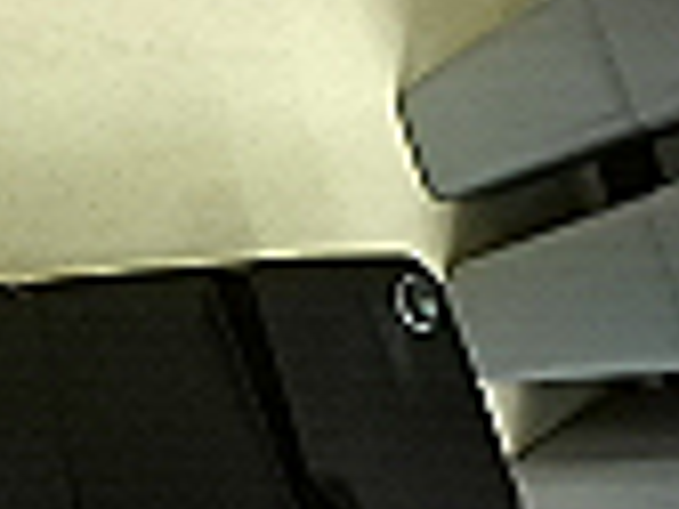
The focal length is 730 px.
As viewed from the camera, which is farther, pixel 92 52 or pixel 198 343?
pixel 92 52

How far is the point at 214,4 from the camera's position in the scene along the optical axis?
1.070 meters

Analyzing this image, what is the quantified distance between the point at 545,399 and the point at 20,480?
0.983 metres

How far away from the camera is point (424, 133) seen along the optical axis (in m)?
1.231

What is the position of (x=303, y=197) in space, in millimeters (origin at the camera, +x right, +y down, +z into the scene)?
(-55, -81, 1070)

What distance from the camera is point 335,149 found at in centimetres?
114.3

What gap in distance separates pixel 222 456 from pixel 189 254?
0.400 metres

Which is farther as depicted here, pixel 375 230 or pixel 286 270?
pixel 375 230

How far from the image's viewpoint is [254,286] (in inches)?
24.32

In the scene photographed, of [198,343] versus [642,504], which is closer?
[198,343]

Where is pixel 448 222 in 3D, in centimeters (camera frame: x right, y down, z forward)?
(17.1, -5.1, 125.4)

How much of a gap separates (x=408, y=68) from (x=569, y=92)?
0.311 meters

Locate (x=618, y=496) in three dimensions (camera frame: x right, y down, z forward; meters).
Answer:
(0.371, 0.332, 1.070)

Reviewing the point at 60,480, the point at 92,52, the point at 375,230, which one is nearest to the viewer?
the point at 60,480

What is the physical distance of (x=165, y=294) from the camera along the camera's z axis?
2.012 ft

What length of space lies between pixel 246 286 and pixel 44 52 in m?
0.473

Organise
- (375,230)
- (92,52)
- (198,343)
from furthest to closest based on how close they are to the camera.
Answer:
1. (375,230)
2. (92,52)
3. (198,343)

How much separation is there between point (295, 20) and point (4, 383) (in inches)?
33.46

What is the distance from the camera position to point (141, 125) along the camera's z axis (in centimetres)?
93.3

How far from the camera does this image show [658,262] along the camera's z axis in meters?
0.982

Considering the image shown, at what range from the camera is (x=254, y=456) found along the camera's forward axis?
588 mm

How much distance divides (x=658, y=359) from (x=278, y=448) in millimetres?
600

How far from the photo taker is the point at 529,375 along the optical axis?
3.729 feet
